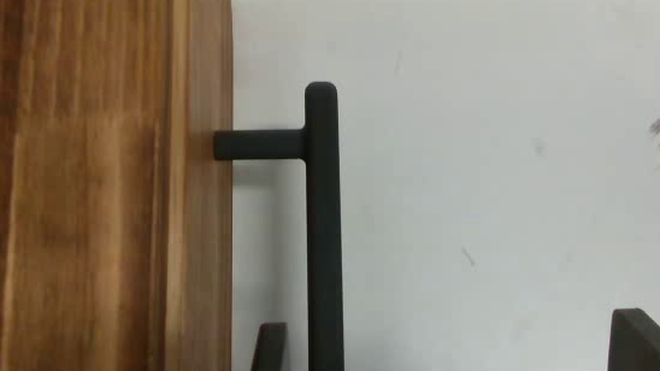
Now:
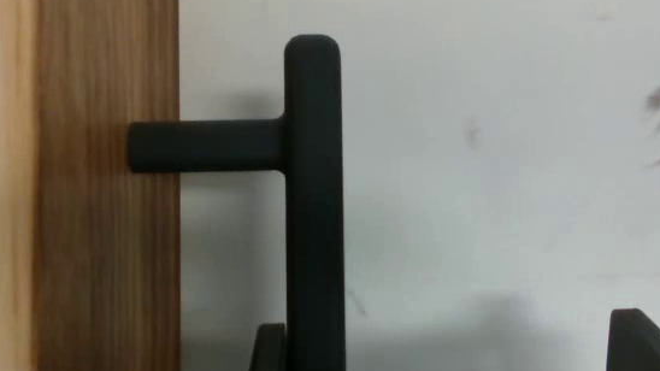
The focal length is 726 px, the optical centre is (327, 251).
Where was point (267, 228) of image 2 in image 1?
[404, 210]
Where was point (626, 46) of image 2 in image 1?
[636, 93]
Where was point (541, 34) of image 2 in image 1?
[580, 86]
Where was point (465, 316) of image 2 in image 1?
[540, 266]
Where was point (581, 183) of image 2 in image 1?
[612, 179]
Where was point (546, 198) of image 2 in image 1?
[590, 189]
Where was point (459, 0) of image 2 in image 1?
[526, 65]
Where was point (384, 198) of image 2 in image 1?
[482, 190]
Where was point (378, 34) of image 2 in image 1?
[474, 86]
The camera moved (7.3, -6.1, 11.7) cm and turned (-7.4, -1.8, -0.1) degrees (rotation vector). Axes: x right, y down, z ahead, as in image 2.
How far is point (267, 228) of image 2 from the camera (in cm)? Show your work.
Match in image 1: (404, 210)
Lens distortion: small
With the camera's turn undone = (404, 210) rotated by (7.4, 1.8, 0.1) degrees = (429, 115)
Disparity in x = 429 - 267 = 162 px
Pixels from centre = 429 - 327 = 102 px
Depth = (focal length * move right - pixels from centre * move ahead) / disparity = (726 * 7.3 - 102 * 11.7) / 162 = (5299.8 - 1193.4) / 162 = 4106.4 / 162 = 25.3 cm
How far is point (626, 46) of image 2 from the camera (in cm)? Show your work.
Match in image 1: (636, 93)
Lens distortion: small
With the camera's turn undone = (636, 93) rotated by (7.4, 1.8, 0.1) degrees = (676, -11)
Disparity in y = -11 - 46 = -57 px
Pixels from centre = -11 - 251 = -262 px
Depth = (focal length * move down - pixels from centre * move ahead) / disparity = (726 * (-6.1) - (-262) * 11.7) / (-57) = (-4428.6 - (-3065.4)) / (-57) = -1363.2 / (-57) = 23.9 cm
